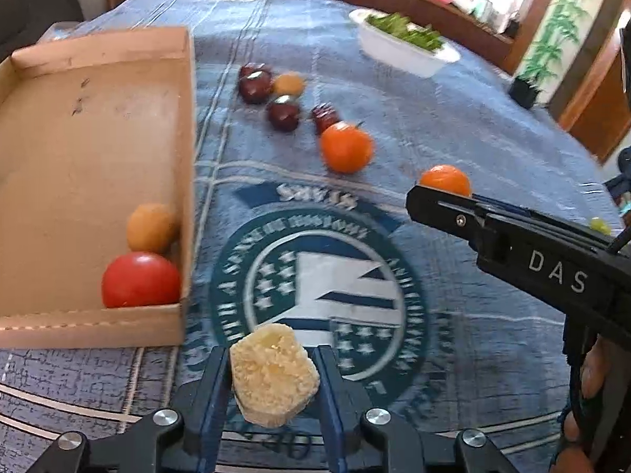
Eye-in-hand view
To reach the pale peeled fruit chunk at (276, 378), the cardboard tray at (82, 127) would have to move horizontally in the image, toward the right.
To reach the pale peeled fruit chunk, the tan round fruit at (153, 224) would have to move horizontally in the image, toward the right.
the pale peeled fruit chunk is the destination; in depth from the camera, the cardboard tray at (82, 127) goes closer
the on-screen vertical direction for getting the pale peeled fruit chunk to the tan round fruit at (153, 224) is up
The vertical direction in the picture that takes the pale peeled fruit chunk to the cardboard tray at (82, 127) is up.
